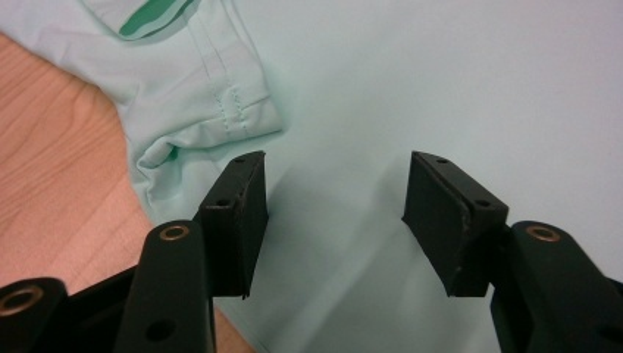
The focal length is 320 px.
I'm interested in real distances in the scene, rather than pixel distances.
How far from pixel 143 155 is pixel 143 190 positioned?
0.01 meters

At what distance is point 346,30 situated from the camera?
138mm

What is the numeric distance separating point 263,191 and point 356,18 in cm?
9.4

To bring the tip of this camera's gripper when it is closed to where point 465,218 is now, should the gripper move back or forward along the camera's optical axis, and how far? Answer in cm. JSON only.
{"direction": "back", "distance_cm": 4.3}

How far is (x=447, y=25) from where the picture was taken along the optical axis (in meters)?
0.14

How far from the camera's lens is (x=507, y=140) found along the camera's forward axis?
119mm

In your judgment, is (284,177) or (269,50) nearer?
(284,177)

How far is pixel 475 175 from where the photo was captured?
11.4 centimetres

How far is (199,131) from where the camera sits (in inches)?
3.99

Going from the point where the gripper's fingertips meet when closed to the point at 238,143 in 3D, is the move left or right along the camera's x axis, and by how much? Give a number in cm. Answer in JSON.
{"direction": "left", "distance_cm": 3.4}

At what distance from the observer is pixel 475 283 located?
0.239 feet

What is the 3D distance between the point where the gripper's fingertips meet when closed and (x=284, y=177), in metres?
0.02

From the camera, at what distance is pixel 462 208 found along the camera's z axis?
0.229 feet

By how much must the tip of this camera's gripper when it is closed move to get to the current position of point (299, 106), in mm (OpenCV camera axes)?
(-15, -29, 13)

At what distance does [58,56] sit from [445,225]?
0.15 m

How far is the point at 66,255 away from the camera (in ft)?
0.34

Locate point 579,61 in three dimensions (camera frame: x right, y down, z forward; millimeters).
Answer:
(112, -48, 133)

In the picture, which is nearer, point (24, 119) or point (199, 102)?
point (199, 102)

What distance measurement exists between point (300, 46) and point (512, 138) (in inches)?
3.60

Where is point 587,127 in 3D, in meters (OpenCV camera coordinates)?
(0.106, -0.019, 0.121)

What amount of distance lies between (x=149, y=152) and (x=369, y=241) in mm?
76

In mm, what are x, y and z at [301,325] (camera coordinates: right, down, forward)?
(-3, 45, 97)

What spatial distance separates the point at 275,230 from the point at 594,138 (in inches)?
4.88

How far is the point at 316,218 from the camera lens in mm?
109
